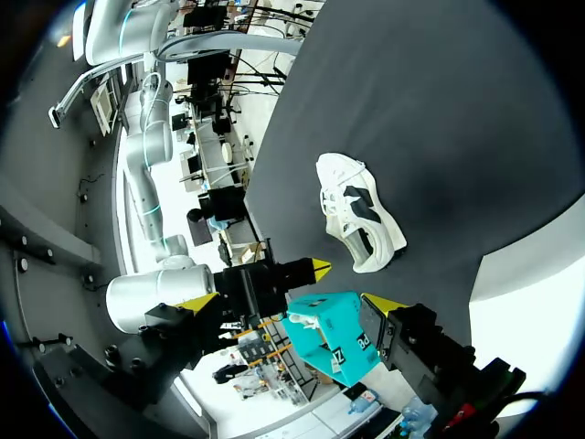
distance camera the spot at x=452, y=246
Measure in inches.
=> About 10.1 in from the camera.
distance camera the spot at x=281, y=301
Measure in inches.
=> About 10.0 in from the camera.
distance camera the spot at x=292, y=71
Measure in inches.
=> About 18.2 in from the camera.
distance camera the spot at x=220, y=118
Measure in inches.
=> About 126.5 in from the camera.
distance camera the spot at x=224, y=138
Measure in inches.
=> About 155.8 in from the camera.
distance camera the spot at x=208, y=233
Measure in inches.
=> About 124.9 in from the camera.
